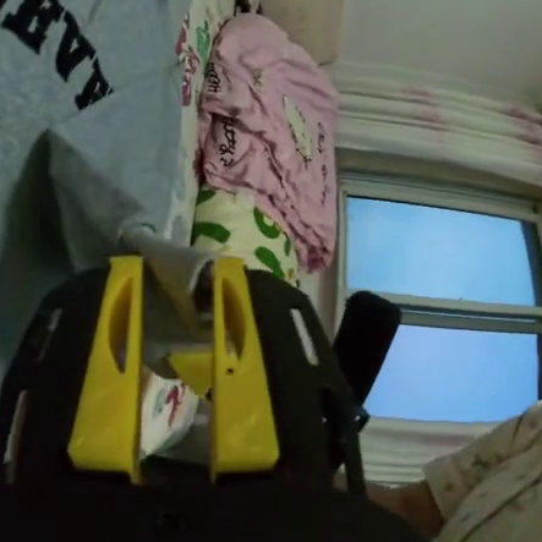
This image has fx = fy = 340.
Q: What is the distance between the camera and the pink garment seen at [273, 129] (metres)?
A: approximately 1.18 m
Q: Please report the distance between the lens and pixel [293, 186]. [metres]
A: approximately 1.30 m
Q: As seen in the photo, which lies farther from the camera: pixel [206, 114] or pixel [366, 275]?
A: pixel [366, 275]
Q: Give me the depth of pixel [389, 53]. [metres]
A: approximately 2.39 m
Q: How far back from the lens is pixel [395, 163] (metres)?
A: approximately 2.30 m
